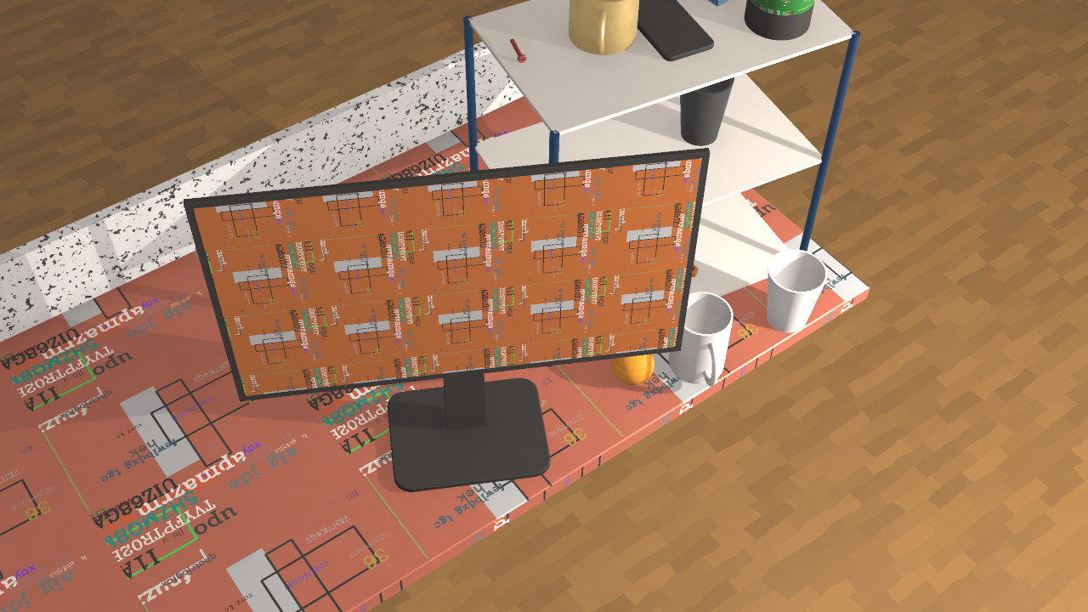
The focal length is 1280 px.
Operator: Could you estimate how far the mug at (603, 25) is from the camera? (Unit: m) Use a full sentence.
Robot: In camera coordinates, the mug at (603, 25) has a depth of 1.60 m.
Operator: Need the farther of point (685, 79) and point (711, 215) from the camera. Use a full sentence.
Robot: Seen from the camera, of point (685, 79) and point (711, 215) the further one is point (711, 215).
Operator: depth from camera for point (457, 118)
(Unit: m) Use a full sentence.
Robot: The estimated depth of point (457, 118) from the camera is 2.24 m.
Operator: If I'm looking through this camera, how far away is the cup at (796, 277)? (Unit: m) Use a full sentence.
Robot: The cup at (796, 277) appears at a camera distance of 1.96 m.
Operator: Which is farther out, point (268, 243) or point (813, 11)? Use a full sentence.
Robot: In this photo, of point (268, 243) and point (813, 11), the more distant one is point (813, 11).
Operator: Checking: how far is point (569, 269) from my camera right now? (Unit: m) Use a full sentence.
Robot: The camera is separated from point (569, 269) by 1.59 m.
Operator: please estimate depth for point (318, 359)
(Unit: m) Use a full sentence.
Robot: The photo places point (318, 359) at a depth of 1.65 m.
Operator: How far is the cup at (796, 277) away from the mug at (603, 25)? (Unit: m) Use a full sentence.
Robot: The segment joining the cup at (796, 277) and the mug at (603, 25) has a length of 0.57 m.
